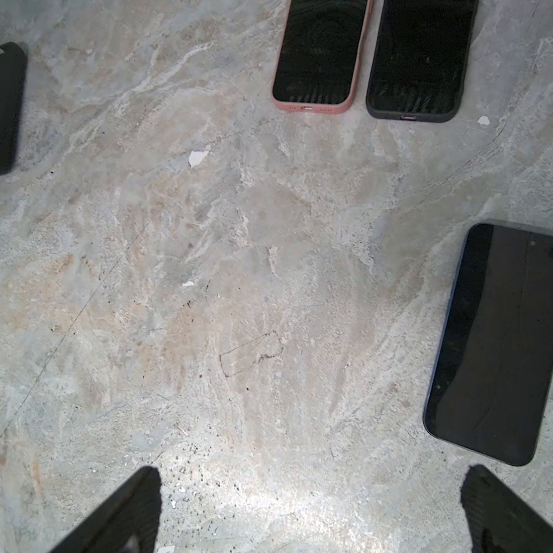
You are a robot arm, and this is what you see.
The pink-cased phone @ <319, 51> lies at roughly 29.1 cm from the camera.
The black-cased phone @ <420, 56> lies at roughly 27.1 cm from the camera.
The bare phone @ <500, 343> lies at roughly 23.0 cm from the camera.
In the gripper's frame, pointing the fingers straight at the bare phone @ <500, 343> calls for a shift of 13.3 cm to the right and 4.5 cm down.
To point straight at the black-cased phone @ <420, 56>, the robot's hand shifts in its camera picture up.
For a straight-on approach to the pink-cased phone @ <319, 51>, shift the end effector 1.3 cm to the right and 13.2 cm up.
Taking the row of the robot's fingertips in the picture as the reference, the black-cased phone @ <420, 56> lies above it.
